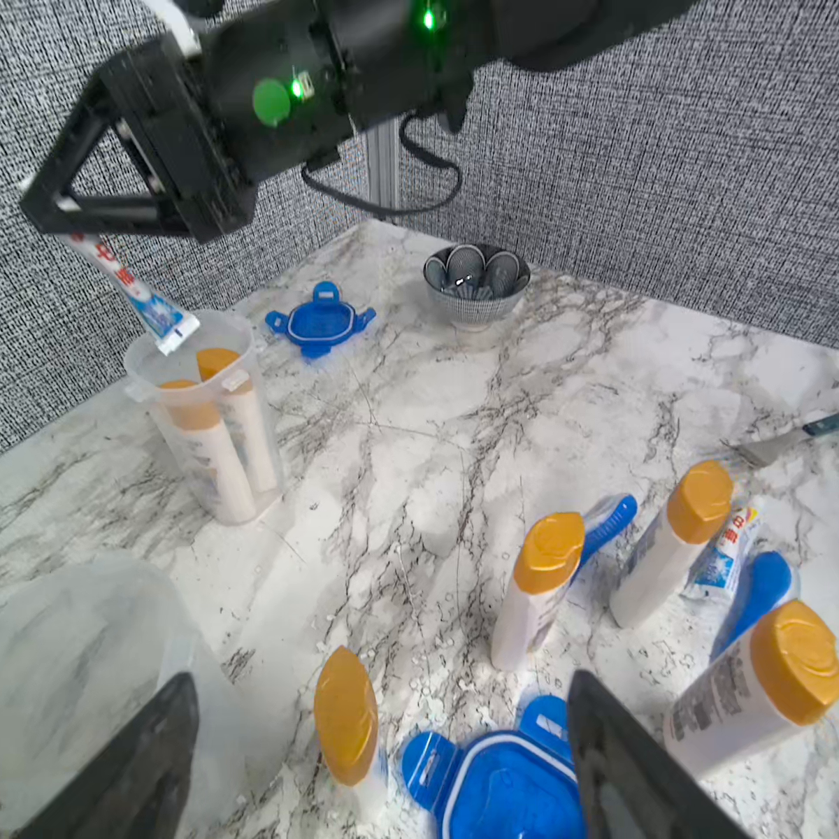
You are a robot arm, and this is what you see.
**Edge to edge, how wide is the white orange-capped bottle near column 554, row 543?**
Around 0.028m, I'd say.

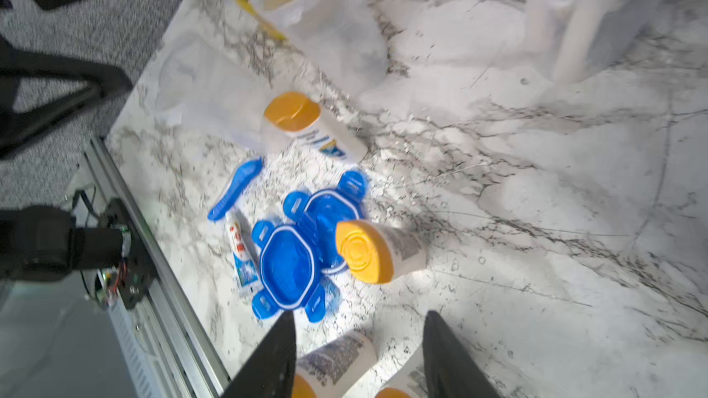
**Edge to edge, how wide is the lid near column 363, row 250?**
Around 0.025m, I'd say.

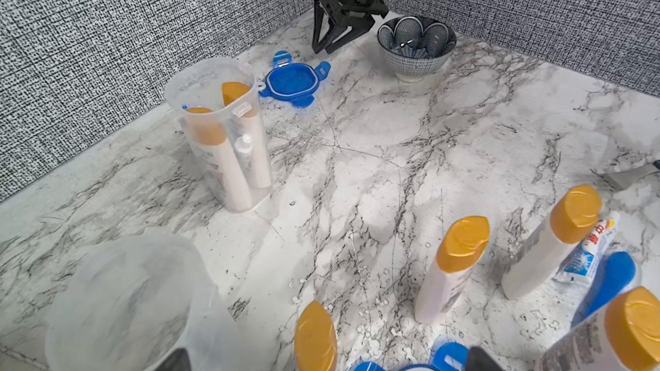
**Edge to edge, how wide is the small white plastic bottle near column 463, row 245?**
Around 0.024m, I'd say.

